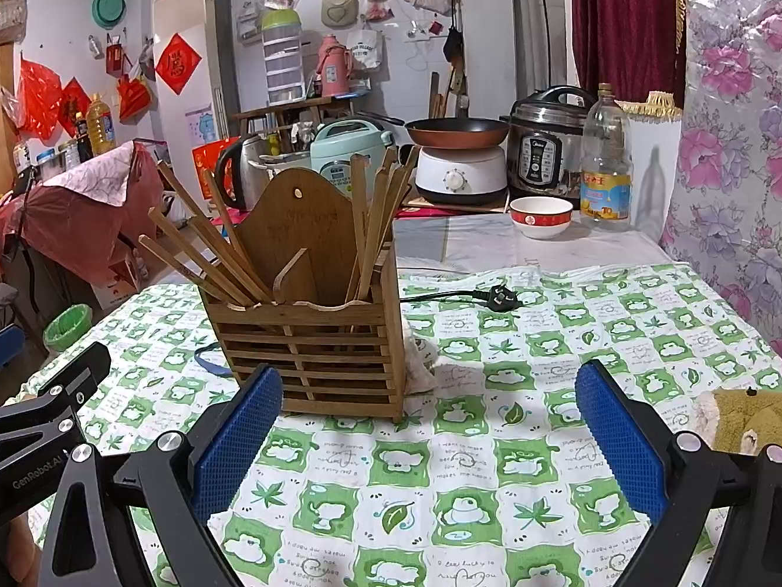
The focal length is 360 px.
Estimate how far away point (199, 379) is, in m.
0.315
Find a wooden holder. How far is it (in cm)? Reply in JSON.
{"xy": [339, 360], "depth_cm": 24.9}
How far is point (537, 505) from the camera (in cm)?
18.8
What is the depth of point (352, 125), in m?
0.845
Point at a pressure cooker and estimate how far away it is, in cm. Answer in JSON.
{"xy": [544, 140], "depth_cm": 75.0}
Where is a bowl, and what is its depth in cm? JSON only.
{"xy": [538, 216], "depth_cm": 60.9}
